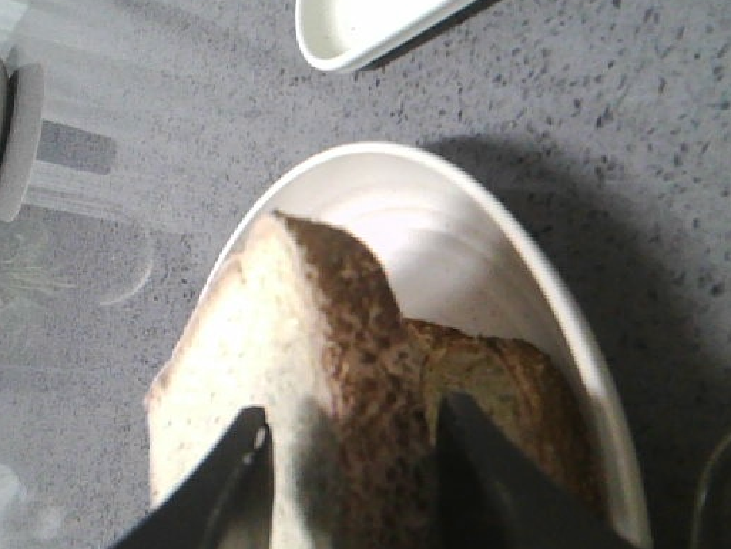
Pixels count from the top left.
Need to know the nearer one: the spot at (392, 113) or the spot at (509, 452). the spot at (509, 452)
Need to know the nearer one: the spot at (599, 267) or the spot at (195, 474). the spot at (195, 474)
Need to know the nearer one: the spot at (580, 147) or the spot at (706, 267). the spot at (706, 267)
